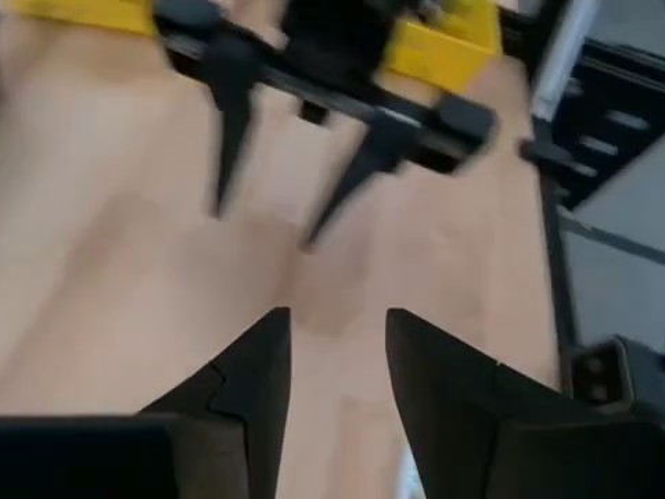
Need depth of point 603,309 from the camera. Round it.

approximately 149 centimeters

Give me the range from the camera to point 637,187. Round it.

approximately 192 centimeters

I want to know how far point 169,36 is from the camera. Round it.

approximately 23 centimeters

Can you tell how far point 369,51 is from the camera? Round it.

approximately 22 centimeters

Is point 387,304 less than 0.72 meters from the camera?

yes

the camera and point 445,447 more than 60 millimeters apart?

yes

